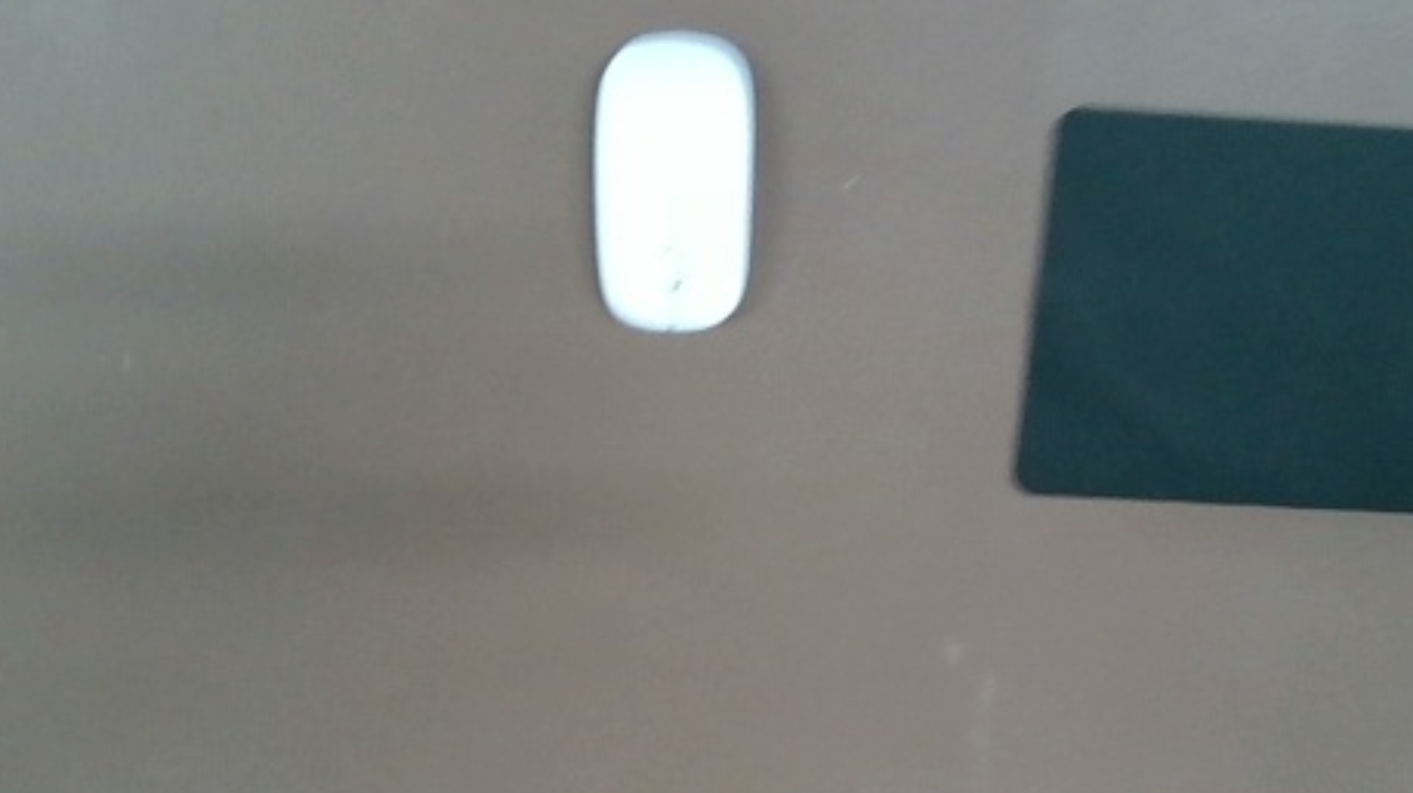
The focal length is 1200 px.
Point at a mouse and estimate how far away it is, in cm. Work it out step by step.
Pixel: (677, 180)
Opposite edges: (672, 32), (672, 331)
Apparent size = 331 - 32 = 299 px
True size ~ 11.5 cm
Distance from the camera = focal length * true size / apparent size = 1200 * 11.5 / 299 = 46.2 cm
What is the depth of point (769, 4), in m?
0.458
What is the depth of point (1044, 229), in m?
0.484
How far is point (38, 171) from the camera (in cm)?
47.3
